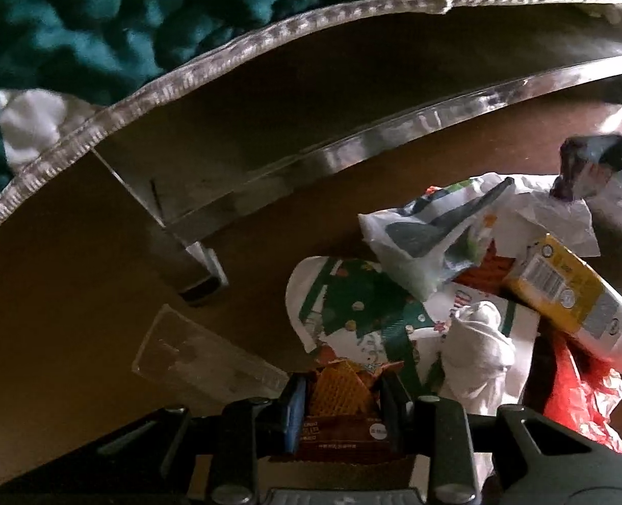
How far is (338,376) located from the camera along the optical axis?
0.128 metres

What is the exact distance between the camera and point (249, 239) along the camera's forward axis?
12.54 inches

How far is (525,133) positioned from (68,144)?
39.8cm

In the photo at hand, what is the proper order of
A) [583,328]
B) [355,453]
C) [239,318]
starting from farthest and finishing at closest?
[239,318]
[583,328]
[355,453]

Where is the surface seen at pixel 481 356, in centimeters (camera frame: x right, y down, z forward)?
(8.9, 5.4, 18.0)

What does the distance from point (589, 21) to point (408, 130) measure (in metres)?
0.209

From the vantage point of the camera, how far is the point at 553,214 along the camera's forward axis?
244mm

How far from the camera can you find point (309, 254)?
0.310 metres

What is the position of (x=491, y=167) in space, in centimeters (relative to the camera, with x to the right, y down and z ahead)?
(17.1, -8.5, 33.2)

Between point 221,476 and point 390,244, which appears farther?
point 390,244

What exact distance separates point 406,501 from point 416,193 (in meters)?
0.299

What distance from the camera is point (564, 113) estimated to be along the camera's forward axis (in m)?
0.354

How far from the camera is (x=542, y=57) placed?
21.7 cm

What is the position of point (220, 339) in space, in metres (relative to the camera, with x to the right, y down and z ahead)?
(-0.071, 0.066, 0.288)

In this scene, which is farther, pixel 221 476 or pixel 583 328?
pixel 583 328

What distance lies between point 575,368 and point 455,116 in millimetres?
197

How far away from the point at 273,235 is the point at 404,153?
14.2cm

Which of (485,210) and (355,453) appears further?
(485,210)

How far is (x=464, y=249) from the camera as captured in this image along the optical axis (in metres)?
0.222

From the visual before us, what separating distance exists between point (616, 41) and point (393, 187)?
26.5 cm

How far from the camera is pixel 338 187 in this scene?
0.331 m

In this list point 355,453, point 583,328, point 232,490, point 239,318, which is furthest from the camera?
point 239,318

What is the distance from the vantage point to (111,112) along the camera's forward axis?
10.8 centimetres
